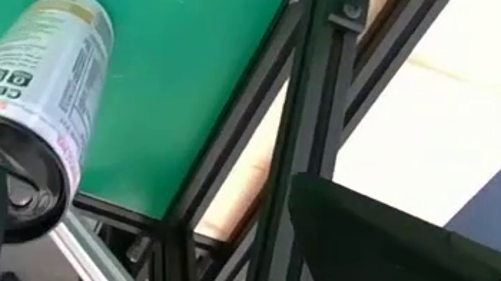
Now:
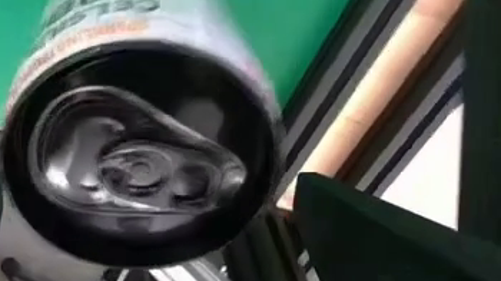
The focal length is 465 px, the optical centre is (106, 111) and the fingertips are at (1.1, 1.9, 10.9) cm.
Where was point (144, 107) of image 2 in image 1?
[2, 155]
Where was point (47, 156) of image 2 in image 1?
out of view
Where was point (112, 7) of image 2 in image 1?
out of view
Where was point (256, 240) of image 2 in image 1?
[168, 259]
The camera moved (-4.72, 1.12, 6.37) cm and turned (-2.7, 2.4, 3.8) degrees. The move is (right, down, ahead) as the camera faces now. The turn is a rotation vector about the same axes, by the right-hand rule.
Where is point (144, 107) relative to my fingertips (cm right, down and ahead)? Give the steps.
Same point in image 1: (2, 155)
Lens distortion: small
With the camera's turn undone = (2, 155) rotated by (2.7, -2.4, -3.8) degrees = (-16, 141)
Parallax in x = -16 - 144 = -160 px
Pixels from centre = -16 - 106 = -122 px
Depth = (focal length * move right - pixels from centre * move ahead) / parallax = (465 * (-4.72) - (-122) * 6.37) / (-160) = (-2194.8 - (-777.14)) / (-160) = -1417.66 / (-160) = 8.9 cm
Right of the camera = (x - centre x) * depth / focal length = (144 - 106) * 8.9 / 465 = 0.7 cm
Down from the camera = (y - centre y) * depth / focal length = (107 - 111) * 8.9 / 465 = -0.1 cm
From the fingertips = (right, down, depth) - fingertips = (0.7, -0.1, 8.9) - (1.1, 1.9, 10.9) = (-0.4, -2.0, -2.0) cm
If I closed now, would that point be between the fingertips? no
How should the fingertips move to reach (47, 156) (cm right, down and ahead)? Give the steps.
Same point in image 1: out of view, so can't triangulate
Depth by eye ≈ 9.0 cm
Right of the camera = (x - centre x) * depth / focal length = (47 - 106) * 9.0 / 465 = -1.1 cm
Down from the camera = (y - centre y) * depth / focal length = (156 - 111) * 9.0 / 465 = 0.9 cm
From the fingertips = (right, down, depth) - fingertips = (-1.1, 0.9, 9.0) - (1.1, 1.9, 10.9) = (-2.2, -1.0, -1.9) cm
If I closed now, would that point be between the fingertips? maybe
